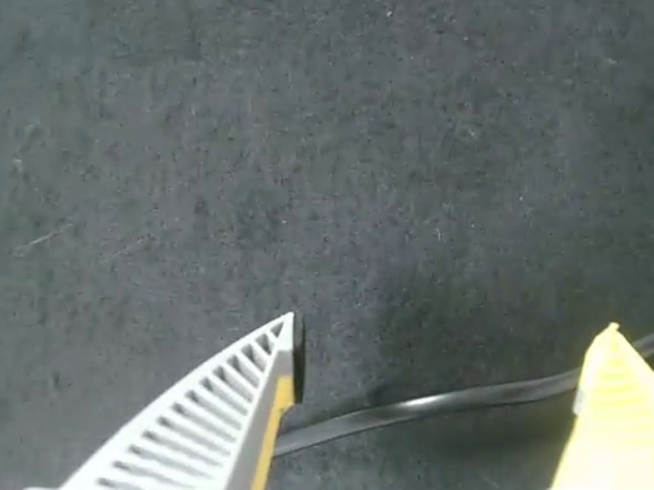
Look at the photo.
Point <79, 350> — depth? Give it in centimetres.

17.6 centimetres

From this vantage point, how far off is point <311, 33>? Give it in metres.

0.184 metres

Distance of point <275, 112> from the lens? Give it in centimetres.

18.0 centimetres

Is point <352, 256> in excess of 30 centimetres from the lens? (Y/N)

N

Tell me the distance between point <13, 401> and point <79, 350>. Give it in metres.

0.026 metres

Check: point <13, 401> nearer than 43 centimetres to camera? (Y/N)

Y

